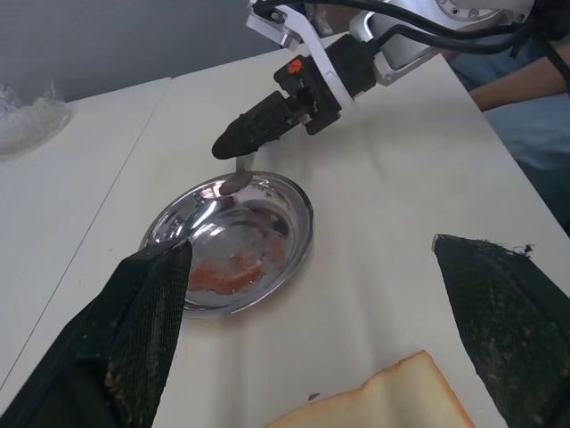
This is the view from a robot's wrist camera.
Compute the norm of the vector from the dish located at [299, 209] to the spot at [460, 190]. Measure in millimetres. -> About 121 millimetres apart.
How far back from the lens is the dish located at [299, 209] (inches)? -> About 10.5 inches.
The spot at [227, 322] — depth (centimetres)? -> I'd say 23.6 centimetres.
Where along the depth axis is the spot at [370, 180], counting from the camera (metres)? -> Close to 0.292 metres.
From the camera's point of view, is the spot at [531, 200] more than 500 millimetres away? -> Nope
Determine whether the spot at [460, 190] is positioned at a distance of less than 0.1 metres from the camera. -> Nope
